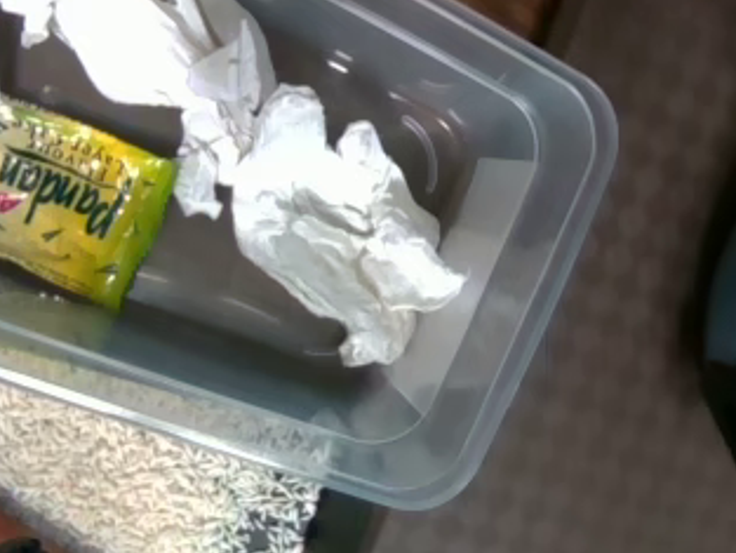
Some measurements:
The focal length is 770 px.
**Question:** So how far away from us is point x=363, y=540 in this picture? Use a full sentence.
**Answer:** Point x=363, y=540 sits 316 mm from the camera.

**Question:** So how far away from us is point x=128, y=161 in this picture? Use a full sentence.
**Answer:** Point x=128, y=161 sits 267 mm from the camera.

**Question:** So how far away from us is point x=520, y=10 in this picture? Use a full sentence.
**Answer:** Point x=520, y=10 sits 303 mm from the camera.

